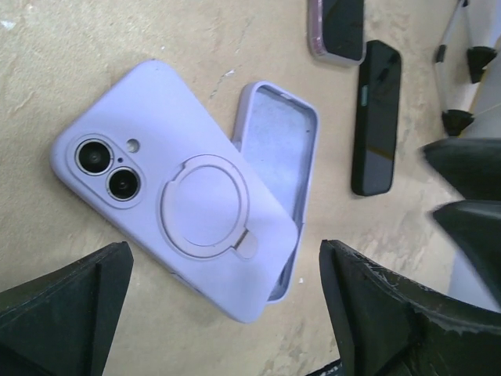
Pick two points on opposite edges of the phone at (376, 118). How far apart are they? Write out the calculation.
Physical size ≈ 15.0 cm
Endpoints: (371, 195), (382, 43)
Size in pixels = √((382 − 371)² + (195 − 43)²) = 152 px
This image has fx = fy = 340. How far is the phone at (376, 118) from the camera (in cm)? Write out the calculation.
Distance = focal length × physical size ÷ size in pixels = 340 × 15.0 ÷ 152 = 33.6 cm
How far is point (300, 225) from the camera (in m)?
0.264
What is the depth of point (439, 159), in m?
0.145
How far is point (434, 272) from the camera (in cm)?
58.0
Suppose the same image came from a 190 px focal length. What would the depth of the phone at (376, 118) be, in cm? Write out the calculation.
Distance = focal length × physical size ÷ size in pixels = 190 × 15.0 ÷ 152 = 18.8 cm
